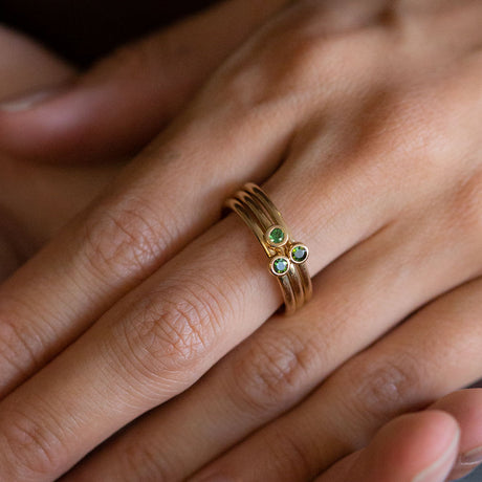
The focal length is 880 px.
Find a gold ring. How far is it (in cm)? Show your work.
Location: (276, 244)
Edges: (244, 185), (306, 302)
Size in the image = √((306 − 244)² + (302 − 185)²) = 132 px
Physical size ≈ 2.0 cm
Distance = focal length × physical size ÷ size in the image = 880 × 2.0 ÷ 132 = 13.3 cm
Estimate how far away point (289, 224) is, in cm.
13.7
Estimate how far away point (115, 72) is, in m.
0.17
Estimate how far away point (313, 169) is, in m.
0.14
